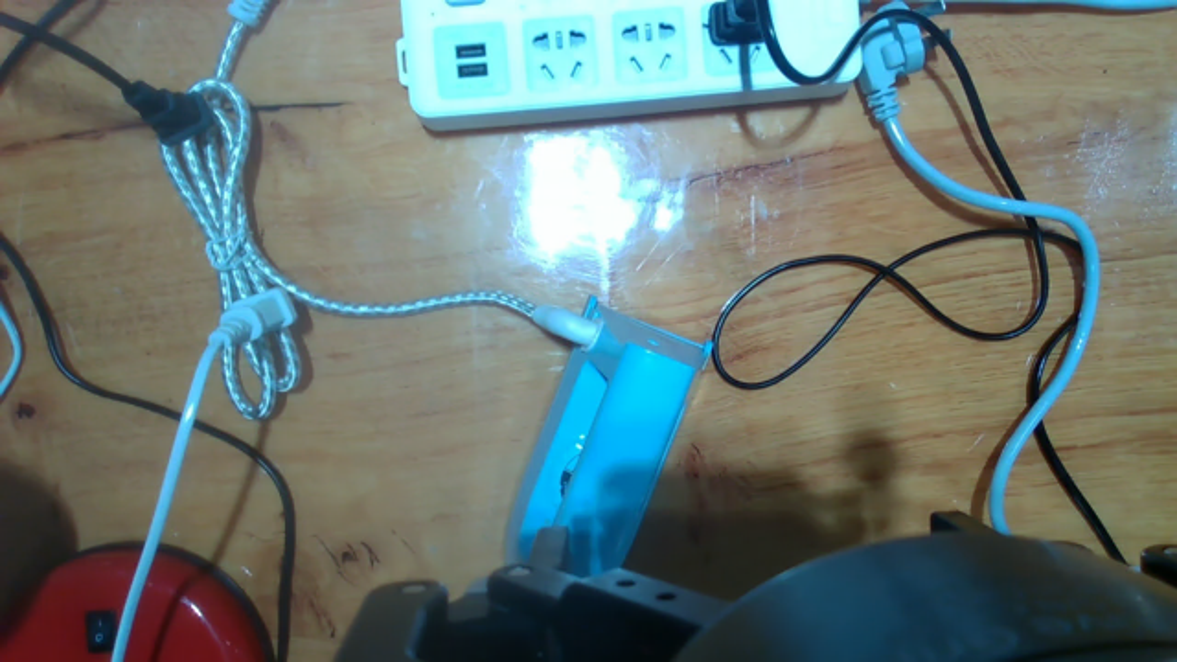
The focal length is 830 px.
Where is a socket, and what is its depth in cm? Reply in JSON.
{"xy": [558, 37], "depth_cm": 39.0}
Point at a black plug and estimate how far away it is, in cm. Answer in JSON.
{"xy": [177, 113], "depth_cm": 38.9}
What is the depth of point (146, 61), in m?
0.424
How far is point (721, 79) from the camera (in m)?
0.391
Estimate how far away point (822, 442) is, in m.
0.427
